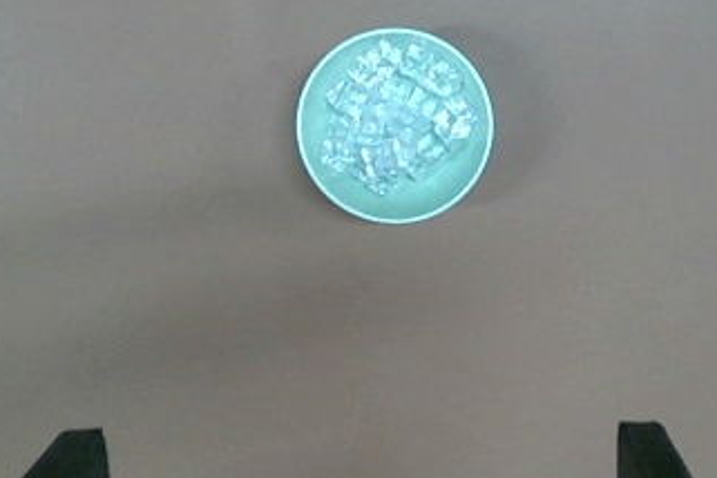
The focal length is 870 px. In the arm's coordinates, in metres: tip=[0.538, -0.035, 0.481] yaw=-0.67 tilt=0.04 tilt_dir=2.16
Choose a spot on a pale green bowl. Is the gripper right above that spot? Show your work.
Pale green bowl: pixel (412, 202)
Spot straight below the gripper: (425, 144)
Error right in the image ~ -0.010 m
Error up in the image ~ -0.039 m
Image right, in the arm's axes = (cos(yaw), sin(yaw)) = (cos(-0.67), sin(-0.67)) = (0.784, -0.621)
Image up, in the arm's axes = (-sin(yaw), cos(yaw)) = (0.621, 0.784)
Move = error right * image right + error up * image up = -0.010 * (0.784, -0.621) + (-0.039) * (0.621, 0.784) = (-0.032, -0.024) m
Goal = tip + move = (0.538, -0.035) + (-0.032, -0.024) = (0.506, -0.059) m
Distance to move = sqrt((-0.032)**2 + (-0.024)**2) = 0.040 m
Lined up (within 0.02 m)? 0.040 >= 0.02, so no
